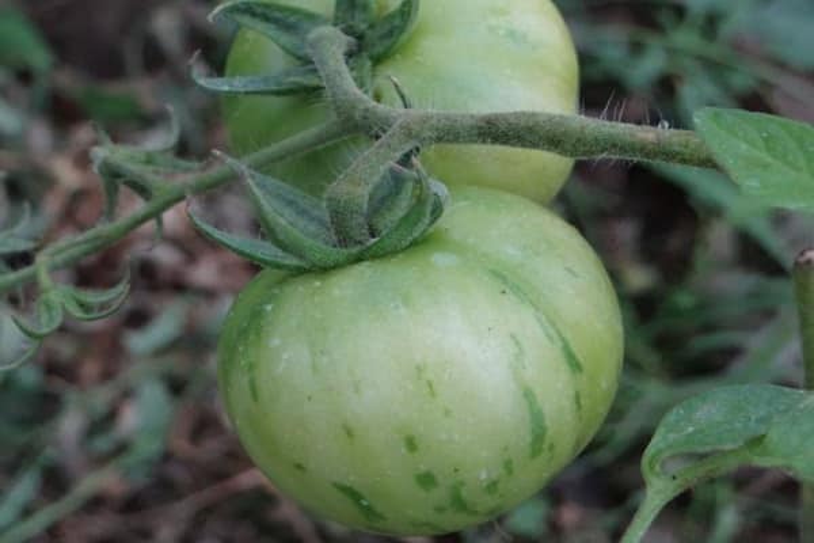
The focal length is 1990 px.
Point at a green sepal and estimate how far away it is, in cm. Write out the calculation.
Location: (266, 83)
Edges: (200, 86), (320, 79)
Span in the image = √((320 − 200)² + (86 − 79)²) = 120 px
Physical span ≈ 2.2 cm
Depth = focal length × physical span / span in the image = 1990 × 2.2 / 120 = 36.5 cm
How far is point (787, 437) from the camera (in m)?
0.304
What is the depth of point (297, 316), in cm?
33.0
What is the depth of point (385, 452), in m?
0.323
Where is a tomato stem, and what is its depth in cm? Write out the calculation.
Location: (499, 125)
Edges: (324, 80), (715, 166)
Span in the image = √((715 − 324)² + (166 − 80)²) = 400 px
Physical span ≈ 6.5 cm
Depth = focal length × physical span / span in the image = 1990 × 6.5 / 400 = 32.3 cm
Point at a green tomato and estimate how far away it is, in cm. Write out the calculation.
Location: (428, 369)
Edges: (240, 435), (615, 304)
Span in the image = √((615 − 240)² + (435 − 304)²) = 397 px
Physical span ≈ 6.5 cm
Depth = focal length × physical span / span in the image = 1990 × 6.5 / 397 = 32.6 cm
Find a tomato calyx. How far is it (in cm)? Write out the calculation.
Location: (316, 227)
Edges: (205, 235), (444, 205)
Span in the image = √((444 − 205)² + (235 − 205)²) = 241 px
Physical span ≈ 4.1 cm
Depth = focal length × physical span / span in the image = 1990 × 4.1 / 241 = 33.9 cm
